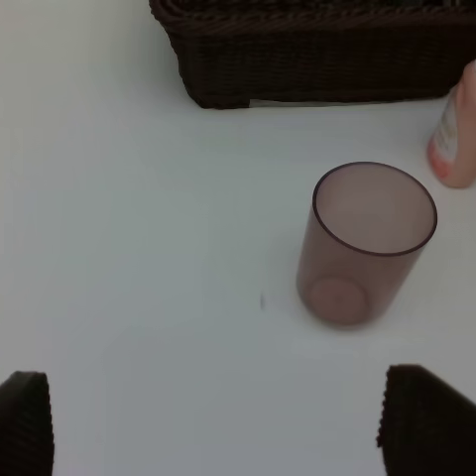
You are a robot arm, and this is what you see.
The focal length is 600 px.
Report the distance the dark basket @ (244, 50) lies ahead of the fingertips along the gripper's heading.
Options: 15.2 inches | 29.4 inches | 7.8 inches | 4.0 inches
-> 15.2 inches
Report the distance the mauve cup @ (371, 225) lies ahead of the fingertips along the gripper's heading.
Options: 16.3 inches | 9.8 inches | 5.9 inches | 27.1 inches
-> 9.8 inches
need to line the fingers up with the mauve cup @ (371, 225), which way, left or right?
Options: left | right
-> right
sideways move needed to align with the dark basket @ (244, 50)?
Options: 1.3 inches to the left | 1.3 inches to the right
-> 1.3 inches to the right
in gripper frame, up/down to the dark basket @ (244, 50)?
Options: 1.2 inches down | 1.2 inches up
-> 1.2 inches up
